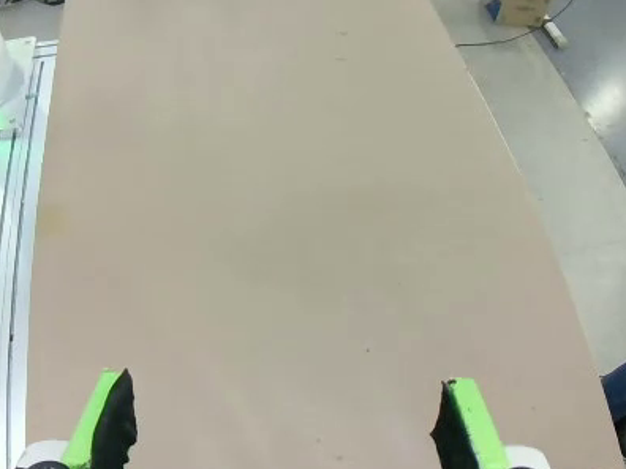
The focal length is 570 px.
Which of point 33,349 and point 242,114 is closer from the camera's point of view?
point 33,349

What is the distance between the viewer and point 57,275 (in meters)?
0.568

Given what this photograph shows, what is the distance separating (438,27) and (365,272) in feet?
1.533

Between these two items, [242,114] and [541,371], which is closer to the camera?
[541,371]

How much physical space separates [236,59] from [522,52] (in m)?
1.863

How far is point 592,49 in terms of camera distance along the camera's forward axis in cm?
233.0

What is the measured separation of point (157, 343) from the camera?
0.544m

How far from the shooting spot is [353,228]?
2.095 ft

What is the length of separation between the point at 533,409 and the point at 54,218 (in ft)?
1.865

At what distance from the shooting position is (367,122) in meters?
0.726

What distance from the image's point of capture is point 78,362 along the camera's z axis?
1.713ft

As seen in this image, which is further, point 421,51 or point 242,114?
point 421,51

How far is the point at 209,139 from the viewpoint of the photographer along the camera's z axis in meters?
0.684

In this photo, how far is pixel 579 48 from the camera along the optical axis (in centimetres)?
232.2

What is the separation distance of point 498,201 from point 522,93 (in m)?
1.620

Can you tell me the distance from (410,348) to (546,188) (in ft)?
4.931

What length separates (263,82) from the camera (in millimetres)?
747

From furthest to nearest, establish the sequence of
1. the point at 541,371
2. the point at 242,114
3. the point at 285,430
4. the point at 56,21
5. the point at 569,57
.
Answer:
the point at 569,57 → the point at 56,21 → the point at 242,114 → the point at 541,371 → the point at 285,430

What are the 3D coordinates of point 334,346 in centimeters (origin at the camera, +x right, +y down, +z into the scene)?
(2.3, 11.3, 56.4)

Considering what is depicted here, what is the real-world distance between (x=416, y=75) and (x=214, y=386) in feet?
1.697

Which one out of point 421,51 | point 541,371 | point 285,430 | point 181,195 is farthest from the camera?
point 421,51

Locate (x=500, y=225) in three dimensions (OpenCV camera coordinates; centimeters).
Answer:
(22.8, -1.0, 66.3)

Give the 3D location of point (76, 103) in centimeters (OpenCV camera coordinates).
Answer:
(-31.4, -17.6, 69.7)
